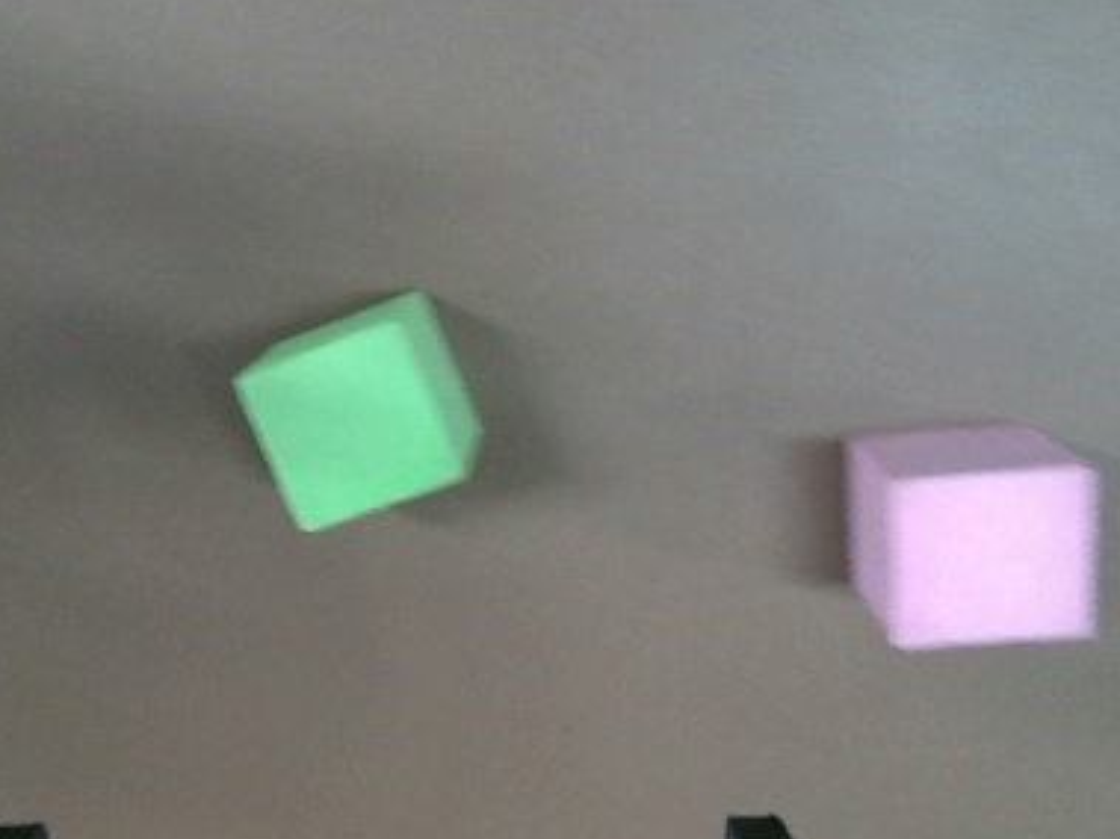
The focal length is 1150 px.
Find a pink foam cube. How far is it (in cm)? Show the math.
Location: (970, 518)
Endpoints: (968, 430), (982, 642)
Size in the image = sqrt((982 - 968)^2 + (642 - 430)^2) = 212 px
True size: about 7.5 cm
Distance from the camera = focal length * true size / size in the image = 1150 * 7.5 / 212 = 40.7 cm
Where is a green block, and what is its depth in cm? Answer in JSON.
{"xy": [359, 406], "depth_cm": 37.9}
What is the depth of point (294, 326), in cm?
44.2
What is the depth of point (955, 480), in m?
0.37
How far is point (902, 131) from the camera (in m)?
0.40
